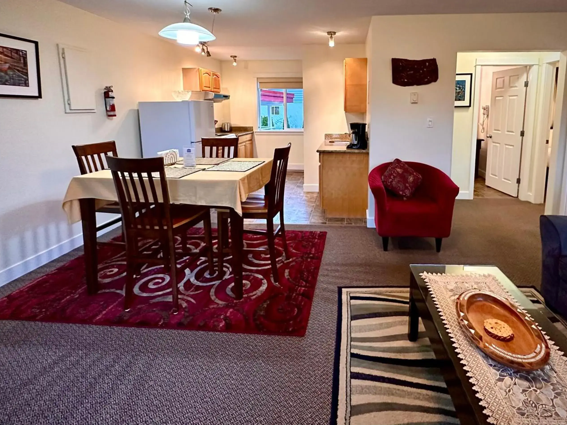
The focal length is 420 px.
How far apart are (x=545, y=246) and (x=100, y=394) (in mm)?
2625

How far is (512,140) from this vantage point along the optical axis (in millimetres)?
6177

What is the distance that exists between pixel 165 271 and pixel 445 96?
3.33m

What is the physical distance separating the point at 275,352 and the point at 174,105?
3.61 m

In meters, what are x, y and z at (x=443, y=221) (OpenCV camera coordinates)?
(1.39, 0.08, 3.68)

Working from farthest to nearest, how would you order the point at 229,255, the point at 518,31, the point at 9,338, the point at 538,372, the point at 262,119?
the point at 262,119 > the point at 518,31 > the point at 229,255 > the point at 9,338 > the point at 538,372

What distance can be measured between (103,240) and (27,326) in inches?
71.9

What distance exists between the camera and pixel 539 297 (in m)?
2.93

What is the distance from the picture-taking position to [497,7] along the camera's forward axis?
4.02 metres

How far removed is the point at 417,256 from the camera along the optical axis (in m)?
3.73

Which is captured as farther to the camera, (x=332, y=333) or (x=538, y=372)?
(x=332, y=333)

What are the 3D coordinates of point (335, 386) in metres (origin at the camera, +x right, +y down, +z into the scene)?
(0.24, 0.81, 1.96)

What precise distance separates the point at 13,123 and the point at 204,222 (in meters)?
1.72

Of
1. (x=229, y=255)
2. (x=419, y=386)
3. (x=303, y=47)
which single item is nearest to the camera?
(x=419, y=386)

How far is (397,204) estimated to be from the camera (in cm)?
380

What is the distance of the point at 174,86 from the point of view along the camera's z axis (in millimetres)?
6112

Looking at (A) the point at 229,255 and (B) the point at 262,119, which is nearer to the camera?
(A) the point at 229,255

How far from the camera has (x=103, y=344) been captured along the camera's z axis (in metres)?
2.33

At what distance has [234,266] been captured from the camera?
9.30ft

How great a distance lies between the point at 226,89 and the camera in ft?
29.0

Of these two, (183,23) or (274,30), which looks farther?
(274,30)

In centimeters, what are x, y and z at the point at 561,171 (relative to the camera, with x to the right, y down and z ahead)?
(305, -45, 468)

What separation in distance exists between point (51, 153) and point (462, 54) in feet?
17.4
